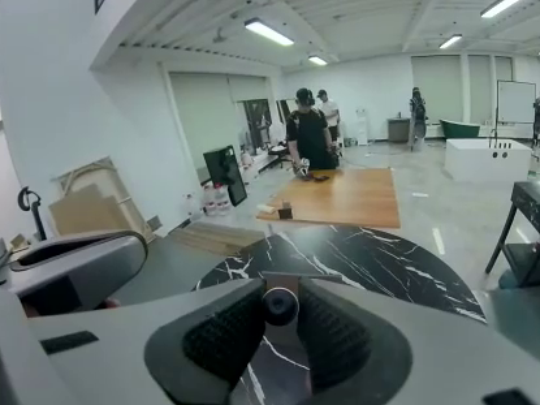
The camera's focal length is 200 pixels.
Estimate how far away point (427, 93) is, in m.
4.906
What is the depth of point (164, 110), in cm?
294.3
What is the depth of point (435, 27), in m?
3.000
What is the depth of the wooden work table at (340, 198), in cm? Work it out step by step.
Actual span ~ 103.9 cm
Edges: (272, 198), (396, 198)
Span in the image = 396 - 272 = 124 px
Distance = focal length * actual span / span in the image = 200 * 103.9 / 124 = 167.6 cm
